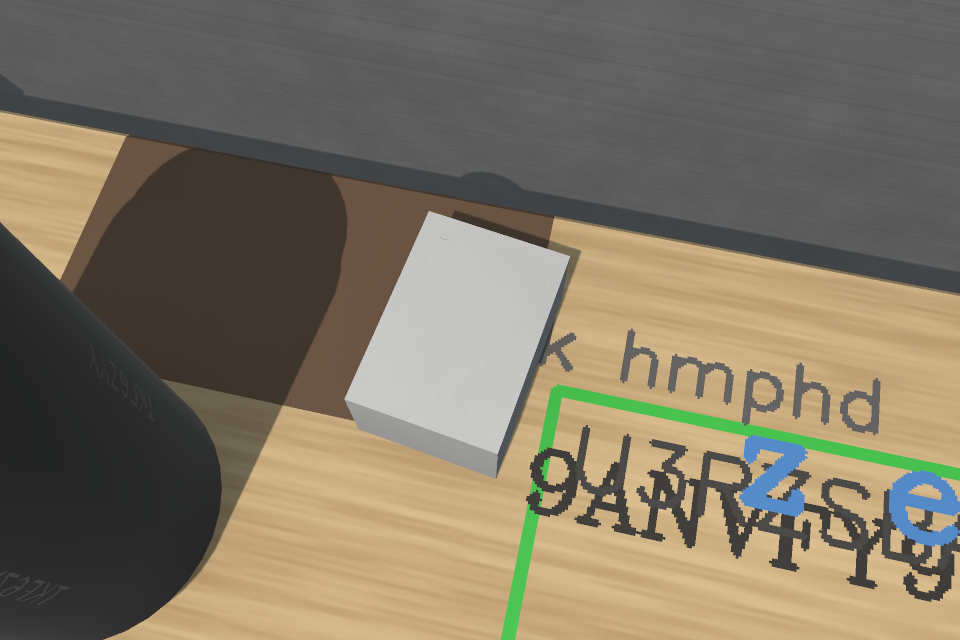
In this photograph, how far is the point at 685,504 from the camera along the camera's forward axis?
23.0 centimetres

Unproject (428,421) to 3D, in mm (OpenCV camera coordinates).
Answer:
(-13, 25, 212)

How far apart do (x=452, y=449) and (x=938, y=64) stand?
0.436 m

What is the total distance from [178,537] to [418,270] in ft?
0.286

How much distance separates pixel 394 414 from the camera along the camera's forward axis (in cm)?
21.2

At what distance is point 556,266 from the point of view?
0.228 meters

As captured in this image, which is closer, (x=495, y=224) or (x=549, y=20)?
(x=495, y=224)

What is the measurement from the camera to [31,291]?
134 mm

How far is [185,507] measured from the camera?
0.199m

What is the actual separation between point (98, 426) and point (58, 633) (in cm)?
6.6

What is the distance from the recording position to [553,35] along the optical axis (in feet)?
1.818

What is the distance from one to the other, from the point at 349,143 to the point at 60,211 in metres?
0.472

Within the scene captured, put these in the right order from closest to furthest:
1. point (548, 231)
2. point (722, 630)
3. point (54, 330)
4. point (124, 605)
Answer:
point (54, 330) → point (124, 605) → point (722, 630) → point (548, 231)

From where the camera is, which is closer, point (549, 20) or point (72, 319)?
point (72, 319)

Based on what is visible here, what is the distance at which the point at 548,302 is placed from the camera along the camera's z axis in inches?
8.82

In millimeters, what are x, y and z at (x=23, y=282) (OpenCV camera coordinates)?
(-70, -6, 132)

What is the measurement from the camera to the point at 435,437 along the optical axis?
21.5cm

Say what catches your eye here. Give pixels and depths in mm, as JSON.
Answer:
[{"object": "block", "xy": [459, 343], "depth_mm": 220}]
